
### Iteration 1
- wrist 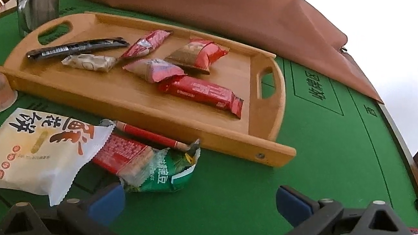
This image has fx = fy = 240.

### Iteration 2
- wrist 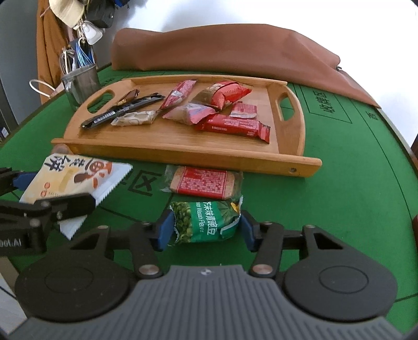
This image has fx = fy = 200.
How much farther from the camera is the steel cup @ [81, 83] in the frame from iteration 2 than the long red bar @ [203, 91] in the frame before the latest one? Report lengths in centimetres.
7.2 cm
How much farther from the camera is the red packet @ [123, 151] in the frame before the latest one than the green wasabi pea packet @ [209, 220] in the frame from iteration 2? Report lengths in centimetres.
4.9 cm
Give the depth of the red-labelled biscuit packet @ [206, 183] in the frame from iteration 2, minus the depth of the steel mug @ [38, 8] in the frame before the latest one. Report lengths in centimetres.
-11.2 cm
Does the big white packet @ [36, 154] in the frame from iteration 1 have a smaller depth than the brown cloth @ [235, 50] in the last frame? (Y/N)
Y
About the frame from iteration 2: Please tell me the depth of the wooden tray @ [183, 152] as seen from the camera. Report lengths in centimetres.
around 20.3 cm
